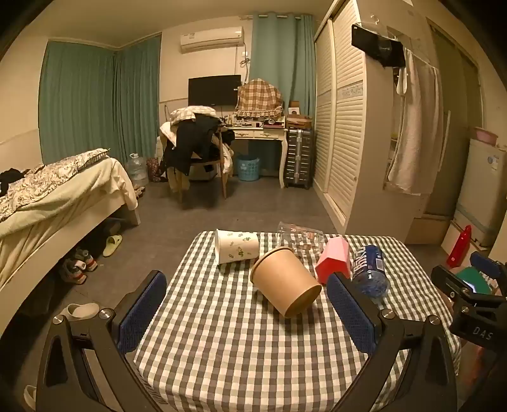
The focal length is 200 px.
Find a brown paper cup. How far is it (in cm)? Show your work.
Pixel: (279, 273)
Endpoints: (266, 298), (303, 265)
Size in pixels = √((303 - 266)² + (298 - 265)²) = 50 px
True size ≈ 7.4 cm
Distance = focal length × true size / size in pixels = 200 × 7.4 / 50 = 29.6 cm
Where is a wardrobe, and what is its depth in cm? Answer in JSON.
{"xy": [356, 110], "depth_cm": 109.2}
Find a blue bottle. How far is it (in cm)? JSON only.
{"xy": [370, 279], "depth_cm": 26.5}
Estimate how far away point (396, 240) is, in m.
0.444
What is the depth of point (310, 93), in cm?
208.2
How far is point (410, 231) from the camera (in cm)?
116.8
